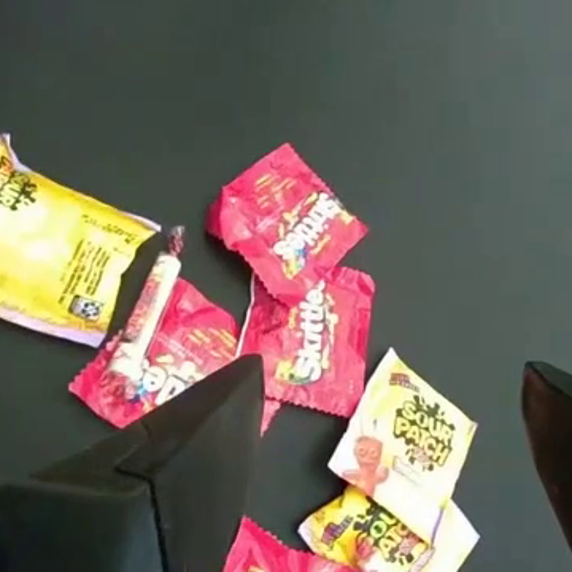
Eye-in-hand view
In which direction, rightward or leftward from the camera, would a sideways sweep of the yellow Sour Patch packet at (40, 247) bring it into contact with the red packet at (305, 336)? rightward
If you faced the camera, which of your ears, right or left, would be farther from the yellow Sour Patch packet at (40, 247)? left
